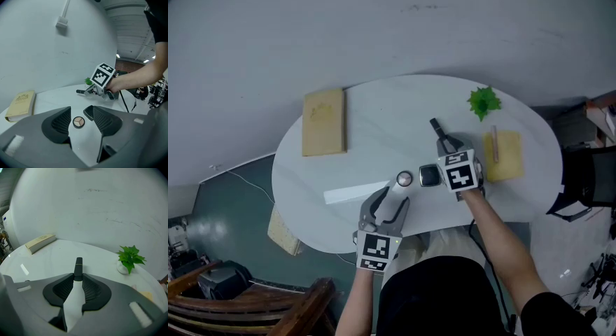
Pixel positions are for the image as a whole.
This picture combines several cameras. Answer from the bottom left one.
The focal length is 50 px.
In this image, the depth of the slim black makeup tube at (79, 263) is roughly 13.6 cm.
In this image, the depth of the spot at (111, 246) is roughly 29.9 cm.
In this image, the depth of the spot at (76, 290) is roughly 12.2 cm.
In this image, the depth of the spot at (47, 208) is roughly 23.7 cm.
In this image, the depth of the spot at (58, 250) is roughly 26.4 cm.
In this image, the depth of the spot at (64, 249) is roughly 27.1 cm.
